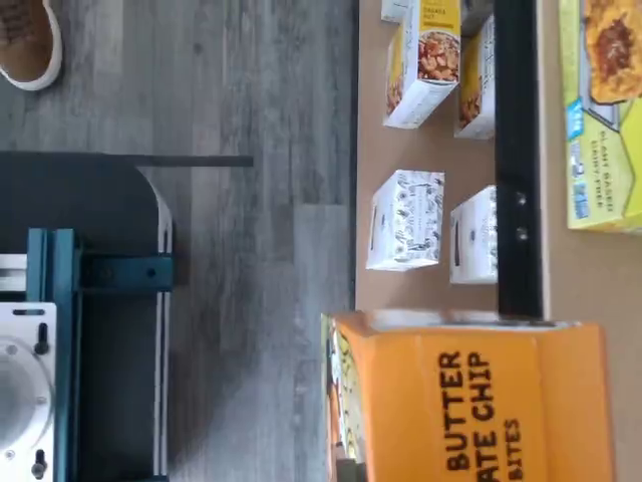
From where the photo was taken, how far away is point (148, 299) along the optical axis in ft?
2.24

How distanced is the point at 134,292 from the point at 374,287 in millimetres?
430

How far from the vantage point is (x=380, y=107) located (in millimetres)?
998

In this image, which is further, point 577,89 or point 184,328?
point 184,328

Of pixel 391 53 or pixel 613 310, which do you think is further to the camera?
pixel 391 53

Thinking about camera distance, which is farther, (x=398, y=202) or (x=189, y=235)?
(x=189, y=235)

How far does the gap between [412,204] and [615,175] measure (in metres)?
0.52

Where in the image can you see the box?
[472, 401]

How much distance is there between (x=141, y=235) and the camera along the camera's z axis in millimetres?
687

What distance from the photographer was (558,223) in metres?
0.32

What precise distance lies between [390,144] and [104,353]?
56.1 centimetres

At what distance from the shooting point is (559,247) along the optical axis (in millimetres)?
322

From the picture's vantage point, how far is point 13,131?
1017mm

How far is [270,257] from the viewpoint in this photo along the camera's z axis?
1.03 metres

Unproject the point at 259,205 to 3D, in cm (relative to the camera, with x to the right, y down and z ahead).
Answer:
(-12.1, -8.0, 104.0)

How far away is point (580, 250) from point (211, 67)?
0.87 m

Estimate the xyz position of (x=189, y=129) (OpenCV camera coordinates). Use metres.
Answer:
(-0.242, -0.211, 1.043)

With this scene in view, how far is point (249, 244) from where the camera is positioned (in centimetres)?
103.0
